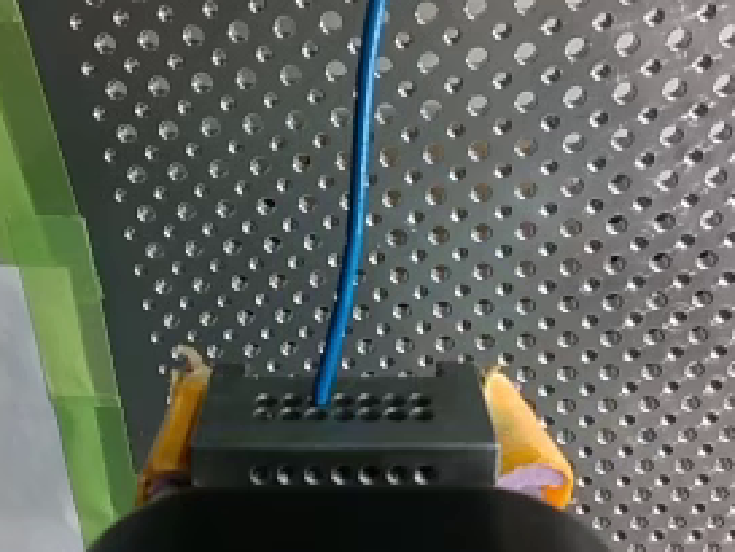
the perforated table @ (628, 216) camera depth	37 cm
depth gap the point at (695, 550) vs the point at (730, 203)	9 cm
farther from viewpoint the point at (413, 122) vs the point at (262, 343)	The point at (262, 343)
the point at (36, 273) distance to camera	41 cm
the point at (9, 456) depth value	47 cm
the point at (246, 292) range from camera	41 cm
